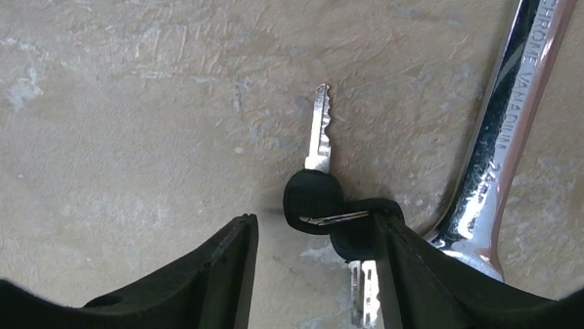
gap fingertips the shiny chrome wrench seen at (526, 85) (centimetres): 8.4
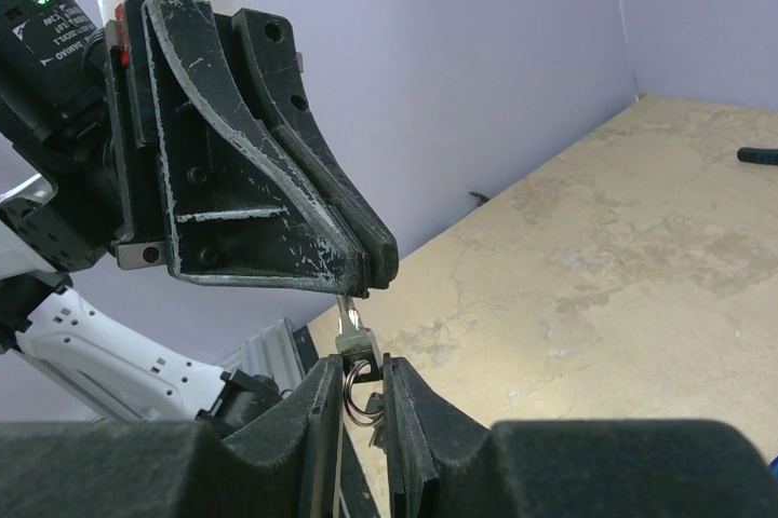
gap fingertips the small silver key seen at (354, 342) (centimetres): 0.9
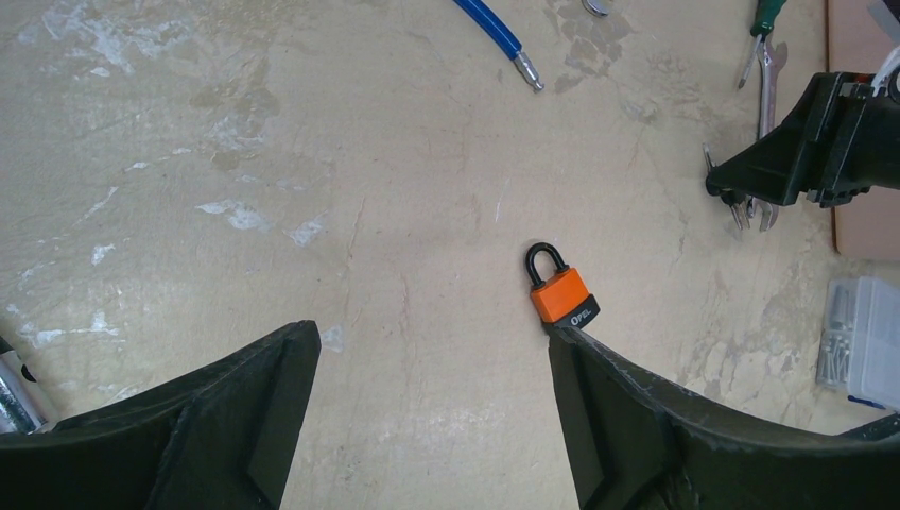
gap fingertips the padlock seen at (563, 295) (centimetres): 21.8
